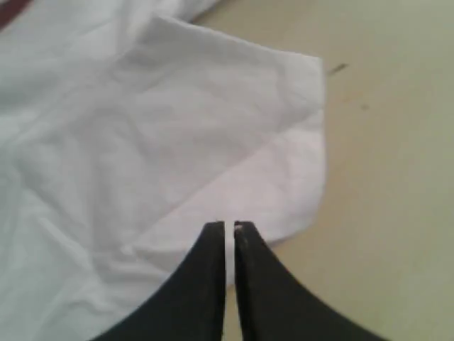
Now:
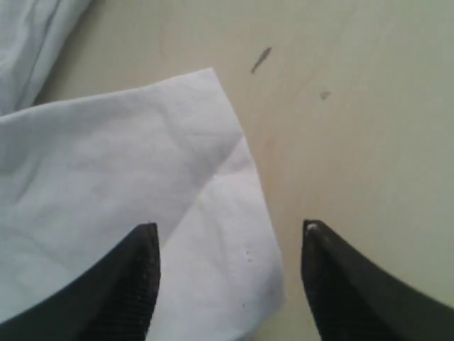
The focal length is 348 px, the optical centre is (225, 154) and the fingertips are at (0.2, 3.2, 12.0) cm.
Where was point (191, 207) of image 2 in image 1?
[266, 145]
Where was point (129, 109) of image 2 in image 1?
[259, 59]
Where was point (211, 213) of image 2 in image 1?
[282, 151]
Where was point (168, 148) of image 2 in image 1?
[272, 97]
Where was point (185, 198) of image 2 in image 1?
[266, 136]
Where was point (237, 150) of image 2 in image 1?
[314, 117]
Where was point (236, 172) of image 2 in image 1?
[308, 130]
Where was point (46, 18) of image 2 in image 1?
out of view
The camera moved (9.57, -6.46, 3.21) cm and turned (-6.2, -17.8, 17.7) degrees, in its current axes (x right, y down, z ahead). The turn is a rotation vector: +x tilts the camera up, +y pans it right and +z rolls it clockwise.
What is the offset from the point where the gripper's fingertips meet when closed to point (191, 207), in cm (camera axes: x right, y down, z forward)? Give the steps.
Match in image 1: (266, 145)
Lens distortion: small
Without the rotation = (266, 145) rotated by (6.2, 17.8, -17.7) degrees = (372, 74)
Disparity in x = 372 - 191 = 181 px
Pixels from centre = 372 - 225 = 147 px
Depth = (focal length * move right - pixels from centre * move ahead) / disparity = (348 * 9.57 - 147 * 3.21) / 181 = (3330.36 - 471.87) / 181 = 2858.49 / 181 = 15.8 cm
Right of the camera = (x - centre x) * depth / focal length = (191 - 225) * 15.8 / 348 = -1.5 cm
Down from the camera = (y - centre y) * depth / focal length = (207 - 154) * 15.8 / 348 = 2.4 cm
From the fingertips = (right, down, depth) - fingertips = (-1.5, 2.4, 15.8) - (0.2, 3.2, 12.0) = (-1.7, -0.8, 3.8) cm
Between the fingers? no
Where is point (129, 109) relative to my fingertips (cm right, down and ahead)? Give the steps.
Match in image 1: (259, 59)
Lens distortion: small
Without the rotation = (259, 59) rotated by (6.2, 17.8, -17.7) degrees = (336, -15)
Disparity in x = 336 - 129 = 207 px
Pixels from centre = 336 - 225 = 111 px
Depth = (focal length * move right - pixels from centre * move ahead) / disparity = (348 * 9.57 - 111 * 3.21) / 207 = (3330.36 - 356.31) / 207 = 2974.05 / 207 = 14.4 cm
Right of the camera = (x - centre x) * depth / focal length = (129 - 225) * 14.4 / 348 = -4.0 cm
Down from the camera = (y - centre y) * depth / focal length = (109 - 154) * 14.4 / 348 = -1.9 cm
From the fingertips = (right, down, depth) - fingertips = (-4.0, -1.9, 14.4) - (0.2, 3.2, 12.0) = (-4.2, -5.1, 2.4) cm
Between the fingers? no
